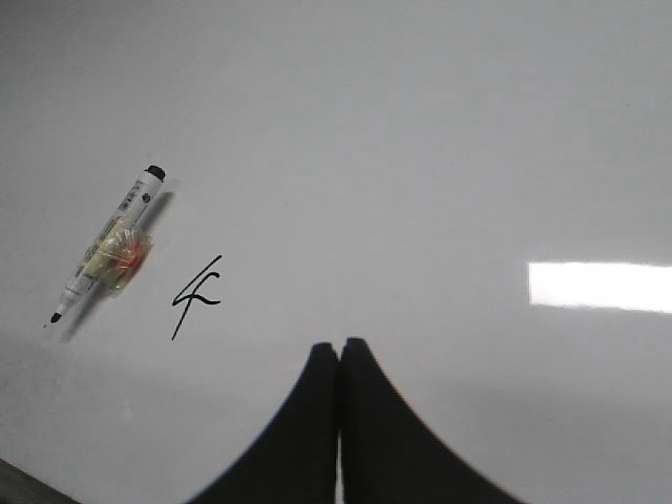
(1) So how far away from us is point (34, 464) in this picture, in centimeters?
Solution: 33.2 cm
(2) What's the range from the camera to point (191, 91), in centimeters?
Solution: 47.4 cm
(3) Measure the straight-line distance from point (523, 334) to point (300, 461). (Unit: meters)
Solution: 0.197 m
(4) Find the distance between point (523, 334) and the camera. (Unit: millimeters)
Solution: 244 mm
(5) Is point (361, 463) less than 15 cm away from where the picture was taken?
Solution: yep
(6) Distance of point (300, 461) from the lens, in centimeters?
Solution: 7.0 cm
